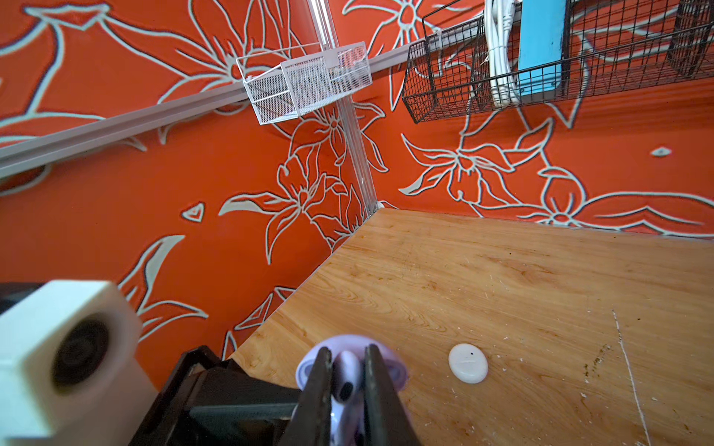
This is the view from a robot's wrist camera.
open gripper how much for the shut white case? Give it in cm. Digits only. 4.9
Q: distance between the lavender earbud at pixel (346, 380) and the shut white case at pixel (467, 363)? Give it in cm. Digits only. 32.4
